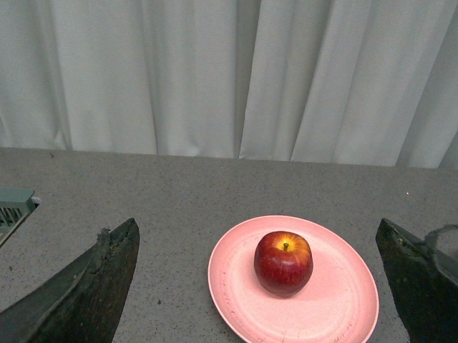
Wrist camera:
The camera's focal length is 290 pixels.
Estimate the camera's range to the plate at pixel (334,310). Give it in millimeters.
372 mm.
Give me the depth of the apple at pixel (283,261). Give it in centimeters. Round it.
35 cm.
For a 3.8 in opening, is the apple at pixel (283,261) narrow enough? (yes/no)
Yes.
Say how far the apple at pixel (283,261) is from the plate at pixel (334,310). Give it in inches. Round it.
4 in.
